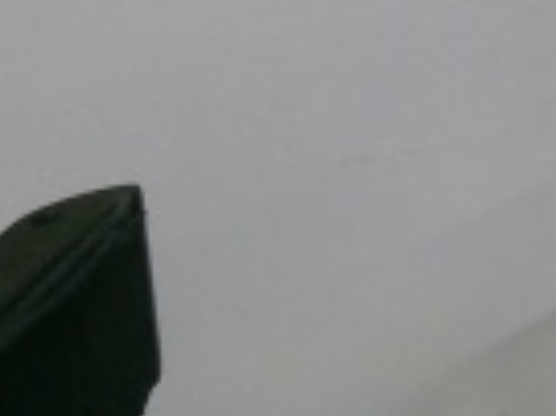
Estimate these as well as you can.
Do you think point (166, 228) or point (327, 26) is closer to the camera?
I'd say point (166, 228).

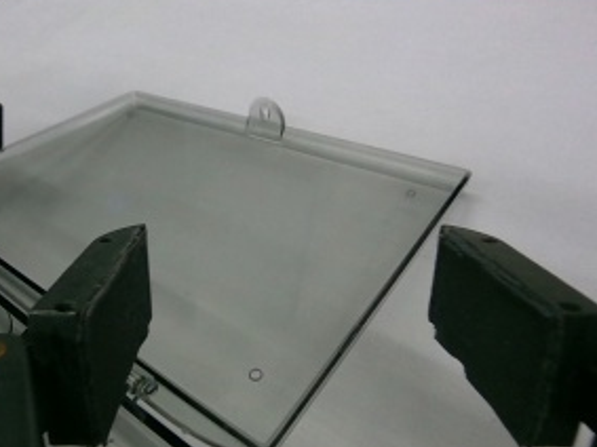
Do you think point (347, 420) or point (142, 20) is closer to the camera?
I'd say point (347, 420).

